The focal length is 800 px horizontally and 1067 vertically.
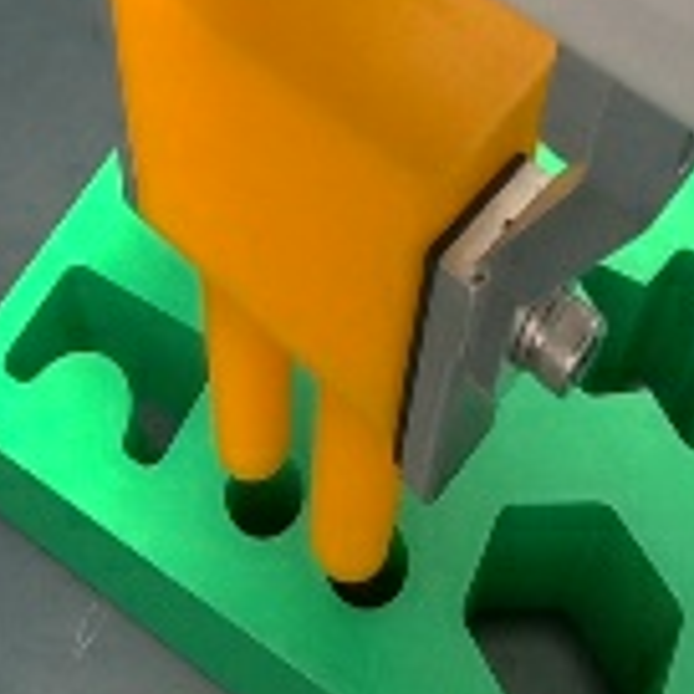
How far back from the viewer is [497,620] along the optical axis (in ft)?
0.834

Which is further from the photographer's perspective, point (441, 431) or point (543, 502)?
point (543, 502)

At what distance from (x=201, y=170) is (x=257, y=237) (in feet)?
0.047

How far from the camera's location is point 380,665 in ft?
0.641

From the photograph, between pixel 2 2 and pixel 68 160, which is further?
pixel 2 2

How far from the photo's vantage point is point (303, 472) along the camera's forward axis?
0.733 feet

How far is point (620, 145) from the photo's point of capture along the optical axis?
106 mm

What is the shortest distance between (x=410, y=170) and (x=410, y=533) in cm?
11.4

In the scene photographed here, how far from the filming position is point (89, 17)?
16.05 inches

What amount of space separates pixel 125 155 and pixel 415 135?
0.073 m

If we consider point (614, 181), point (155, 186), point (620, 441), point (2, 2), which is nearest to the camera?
point (614, 181)

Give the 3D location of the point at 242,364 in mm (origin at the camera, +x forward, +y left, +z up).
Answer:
(185, 25, -3)

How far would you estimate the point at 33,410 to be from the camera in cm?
23.1

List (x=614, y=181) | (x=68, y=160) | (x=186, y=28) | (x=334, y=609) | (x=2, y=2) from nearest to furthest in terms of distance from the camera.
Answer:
1. (x=614, y=181)
2. (x=186, y=28)
3. (x=334, y=609)
4. (x=68, y=160)
5. (x=2, y=2)

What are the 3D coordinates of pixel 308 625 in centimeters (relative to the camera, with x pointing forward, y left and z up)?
(20.0, 1.0, -5.3)

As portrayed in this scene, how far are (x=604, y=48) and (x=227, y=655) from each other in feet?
0.580

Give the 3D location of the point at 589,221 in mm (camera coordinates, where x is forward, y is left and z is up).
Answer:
(113, -32, 12)

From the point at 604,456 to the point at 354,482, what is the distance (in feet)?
0.275

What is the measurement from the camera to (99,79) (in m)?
0.385

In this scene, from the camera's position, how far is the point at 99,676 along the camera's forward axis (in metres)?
0.243

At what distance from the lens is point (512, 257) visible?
115 mm

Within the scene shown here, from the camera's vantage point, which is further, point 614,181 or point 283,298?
point 283,298

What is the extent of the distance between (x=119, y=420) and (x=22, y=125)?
190mm
